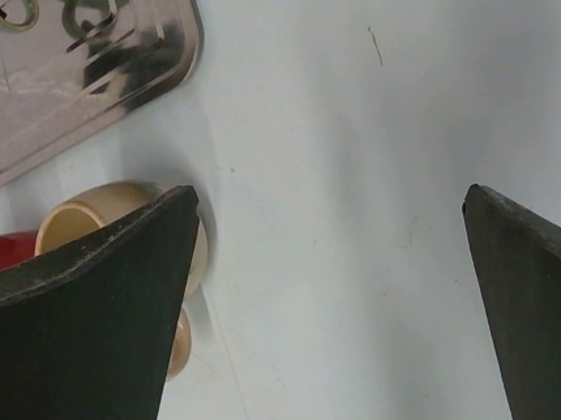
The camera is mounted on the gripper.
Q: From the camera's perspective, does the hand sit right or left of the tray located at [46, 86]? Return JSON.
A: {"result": "right"}
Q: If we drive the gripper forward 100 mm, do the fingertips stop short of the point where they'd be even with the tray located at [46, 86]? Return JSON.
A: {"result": true}
